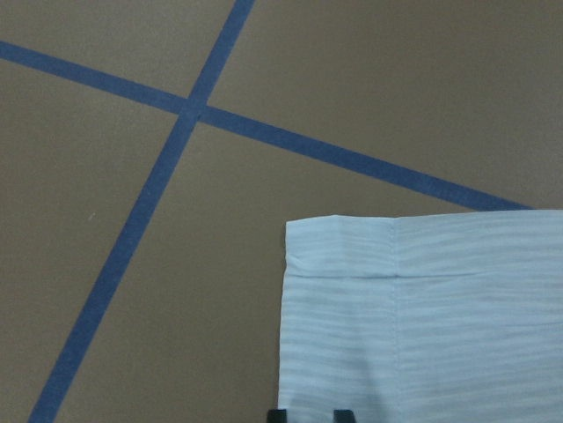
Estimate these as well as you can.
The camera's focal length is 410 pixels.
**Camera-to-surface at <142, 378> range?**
roughly 6.5 inches

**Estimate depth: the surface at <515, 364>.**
roughly 6.4 inches

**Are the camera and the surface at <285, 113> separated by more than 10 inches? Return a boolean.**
false

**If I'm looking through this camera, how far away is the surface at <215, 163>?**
roughly 7.7 inches

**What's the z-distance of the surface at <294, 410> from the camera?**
roughly 6.3 inches

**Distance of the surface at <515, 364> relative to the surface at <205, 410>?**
roughly 4.9 inches

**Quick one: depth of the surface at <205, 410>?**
roughly 6.4 inches

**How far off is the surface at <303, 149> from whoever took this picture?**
roughly 7.7 inches

